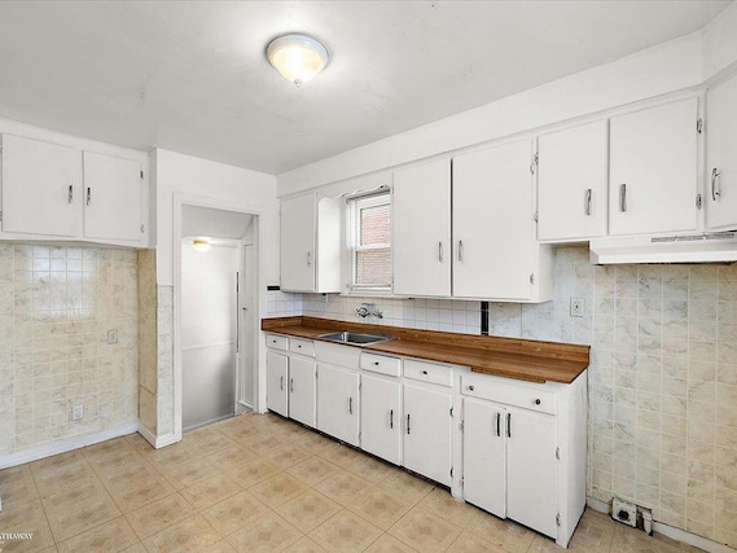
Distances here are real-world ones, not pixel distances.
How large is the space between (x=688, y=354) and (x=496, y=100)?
184 centimetres

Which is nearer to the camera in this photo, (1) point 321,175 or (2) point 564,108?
(2) point 564,108

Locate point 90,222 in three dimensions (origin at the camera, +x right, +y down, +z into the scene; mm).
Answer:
(-2255, -439, 2867)

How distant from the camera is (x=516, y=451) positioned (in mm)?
2092

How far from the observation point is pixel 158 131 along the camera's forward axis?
275 centimetres

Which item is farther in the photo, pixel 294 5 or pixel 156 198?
pixel 156 198

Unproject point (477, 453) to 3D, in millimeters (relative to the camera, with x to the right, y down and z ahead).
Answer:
(664, 1089, 2253)

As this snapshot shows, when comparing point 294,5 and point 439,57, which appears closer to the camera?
point 294,5

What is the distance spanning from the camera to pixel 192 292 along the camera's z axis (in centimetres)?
500

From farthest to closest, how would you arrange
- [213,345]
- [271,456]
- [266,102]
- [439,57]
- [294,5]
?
[213,345] → [271,456] → [266,102] → [439,57] → [294,5]

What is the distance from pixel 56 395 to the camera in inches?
116

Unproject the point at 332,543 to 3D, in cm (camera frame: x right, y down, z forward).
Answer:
(-20, 147, 199)

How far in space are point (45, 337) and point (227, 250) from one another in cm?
253

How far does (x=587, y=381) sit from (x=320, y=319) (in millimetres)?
2559

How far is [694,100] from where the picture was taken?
5.83 feet

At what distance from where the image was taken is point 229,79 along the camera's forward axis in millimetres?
2046

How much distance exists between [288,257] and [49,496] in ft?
8.52

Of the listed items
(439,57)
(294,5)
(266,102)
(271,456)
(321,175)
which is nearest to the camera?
(294,5)

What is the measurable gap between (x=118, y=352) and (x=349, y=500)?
2.51 m

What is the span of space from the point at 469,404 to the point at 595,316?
0.97 meters

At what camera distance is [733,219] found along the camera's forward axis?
5.21 feet

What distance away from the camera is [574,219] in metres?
2.12

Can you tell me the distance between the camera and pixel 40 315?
2.89 metres
